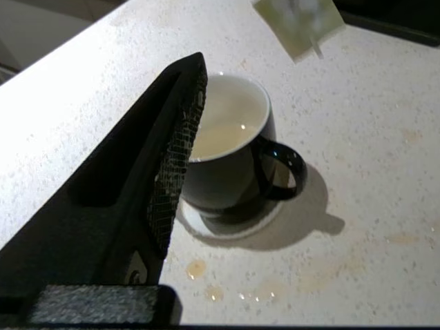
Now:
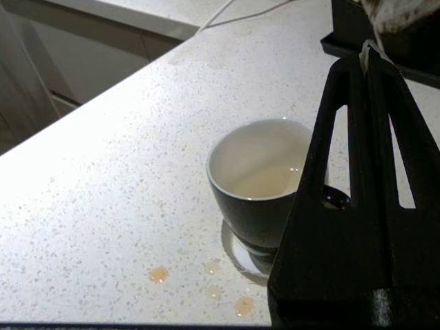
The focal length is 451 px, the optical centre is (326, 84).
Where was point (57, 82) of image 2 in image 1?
[1, 53]
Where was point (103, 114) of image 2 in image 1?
[42, 82]
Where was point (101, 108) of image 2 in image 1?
[39, 76]
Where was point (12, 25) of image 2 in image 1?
out of view
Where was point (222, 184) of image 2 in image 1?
hidden
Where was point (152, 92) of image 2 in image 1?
[94, 56]
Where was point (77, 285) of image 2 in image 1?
hidden
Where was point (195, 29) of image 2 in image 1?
out of view
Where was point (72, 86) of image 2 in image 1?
[16, 56]
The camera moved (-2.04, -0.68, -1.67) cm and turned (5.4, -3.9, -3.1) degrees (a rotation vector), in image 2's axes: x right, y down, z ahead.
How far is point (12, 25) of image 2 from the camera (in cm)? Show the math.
In image 1: out of view, so can't triangulate
Depth by eye ~ 127.2 cm
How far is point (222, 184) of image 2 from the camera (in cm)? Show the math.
In image 1: hidden, so can't triangulate
Depth by eye ~ 36.1 cm
